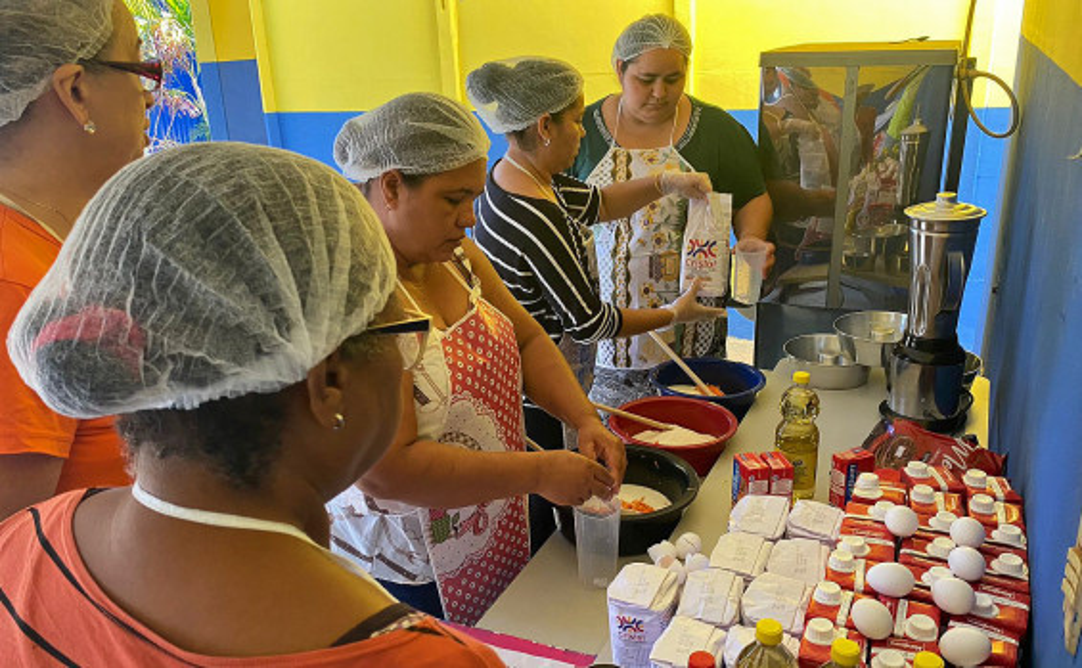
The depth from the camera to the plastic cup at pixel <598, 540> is 1.7 m.
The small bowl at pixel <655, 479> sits 2.0 m from the camera.
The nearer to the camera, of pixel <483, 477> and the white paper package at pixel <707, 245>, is pixel <483, 477>.
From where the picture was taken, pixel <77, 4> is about 1.6 m away.
